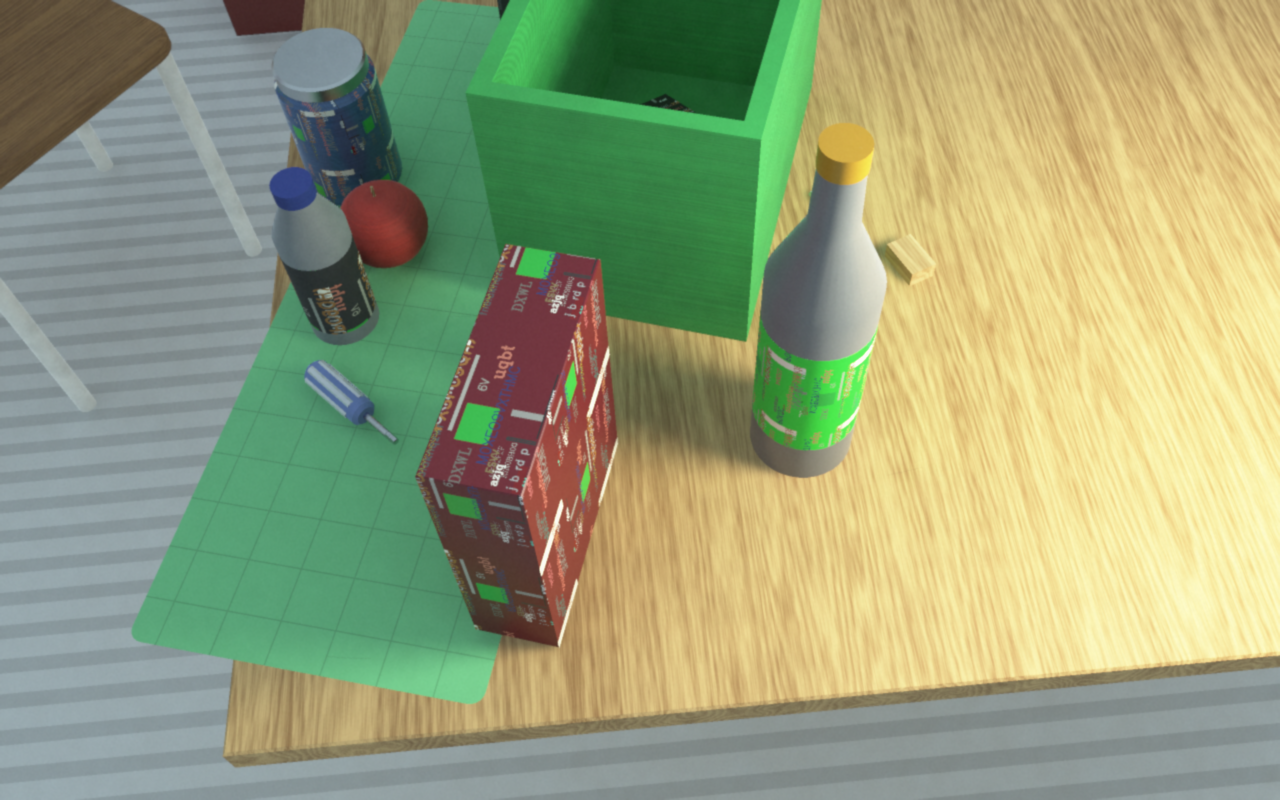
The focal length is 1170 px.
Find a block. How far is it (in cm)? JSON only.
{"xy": [910, 260], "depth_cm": 94.8}
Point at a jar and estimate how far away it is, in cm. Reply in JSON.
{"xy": [335, 111], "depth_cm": 92.4}
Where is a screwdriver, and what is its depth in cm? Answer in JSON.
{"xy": [344, 396], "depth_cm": 88.3}
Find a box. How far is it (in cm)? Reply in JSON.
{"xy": [525, 444], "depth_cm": 63.0}
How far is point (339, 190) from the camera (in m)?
0.996
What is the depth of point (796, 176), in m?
1.023
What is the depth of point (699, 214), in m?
0.816
